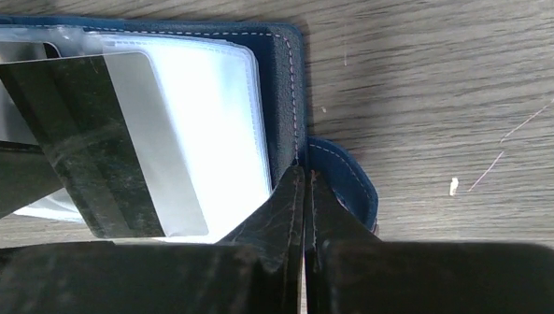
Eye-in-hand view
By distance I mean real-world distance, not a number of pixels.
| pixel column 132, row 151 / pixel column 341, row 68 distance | 8.4cm |
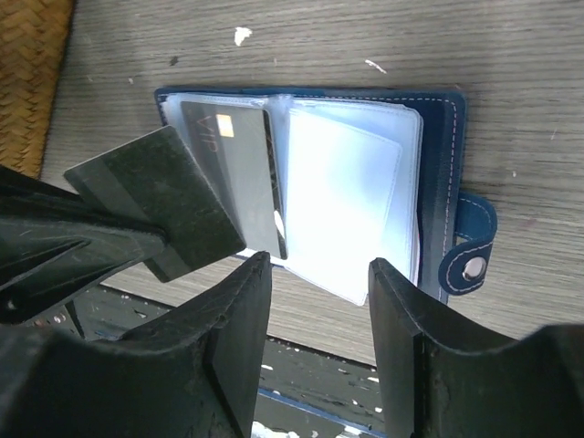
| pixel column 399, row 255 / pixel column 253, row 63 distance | 11.0cm |
